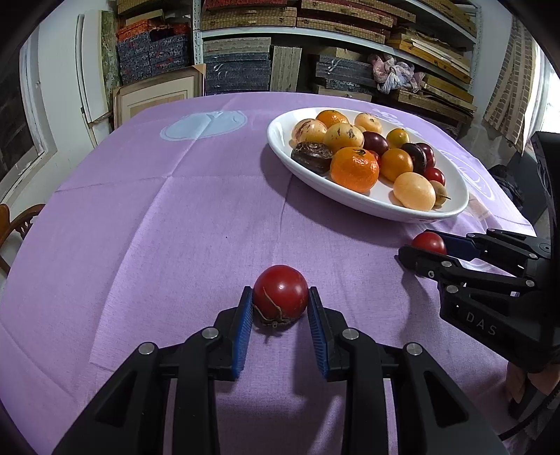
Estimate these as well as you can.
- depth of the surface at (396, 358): 67 mm
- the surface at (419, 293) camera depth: 136 mm
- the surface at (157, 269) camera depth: 139 mm
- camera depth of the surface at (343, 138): 194 mm
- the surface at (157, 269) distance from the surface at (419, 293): 197 mm
